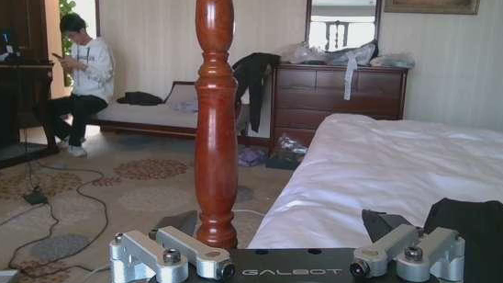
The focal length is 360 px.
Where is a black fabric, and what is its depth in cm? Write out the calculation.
Position in the image: (134, 97)
Edges: (123, 96), (163, 100)
Apparent span = √((163 - 123)² + (100 - 96)²) = 40 px
Physical span ≈ 42.0 cm
Depth = focal length · physical span / apparent span = 360 · 42.0 / 40 = 378.0 cm
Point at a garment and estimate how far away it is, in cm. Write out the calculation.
Position in the image: (93, 81)
Edges: (92, 40), (94, 95)
Apparent span = √((94 - 92)² + (95 - 40)²) = 55 px
Physical span ≈ 50.3 cm
Depth = focal length · physical span / apparent span = 360 · 50.3 / 55 = 329.2 cm
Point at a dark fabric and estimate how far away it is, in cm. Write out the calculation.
Position in the image: (81, 107)
Edges: (56, 135), (82, 96)
Apparent span = √((82 - 56)² + (135 - 96)²) = 47 px
Physical span ≈ 43.6 cm
Depth = focal length · physical span / apparent span = 360 · 43.6 / 47 = 334.0 cm
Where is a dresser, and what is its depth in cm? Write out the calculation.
Position in the image: (307, 92)
Edges: (272, 104), (402, 110)
Apparent span = √((402 - 272)² + (110 - 104)²) = 130 px
Physical span ≈ 112.6 cm
Depth = focal length · physical span / apparent span = 360 · 112.6 / 130 = 311.8 cm
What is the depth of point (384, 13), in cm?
339.7
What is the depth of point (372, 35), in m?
3.43
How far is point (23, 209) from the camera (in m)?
2.02
